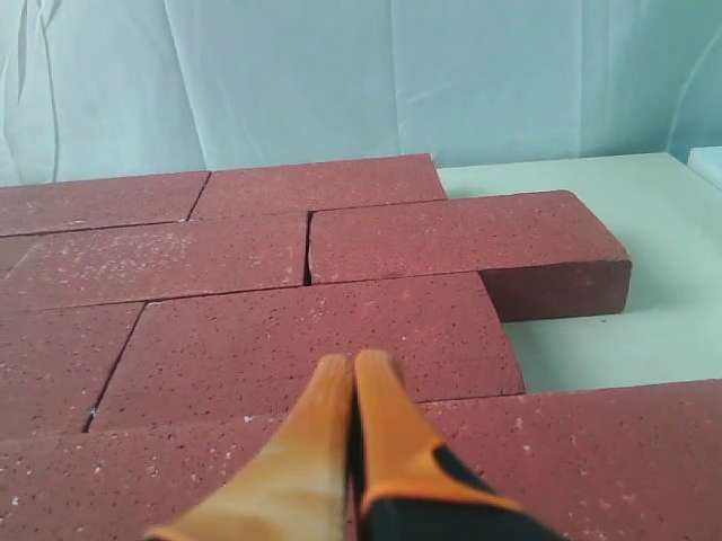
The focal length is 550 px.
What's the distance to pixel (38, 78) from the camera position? 654 mm
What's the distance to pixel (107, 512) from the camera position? 254 mm
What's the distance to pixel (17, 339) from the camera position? 371 mm
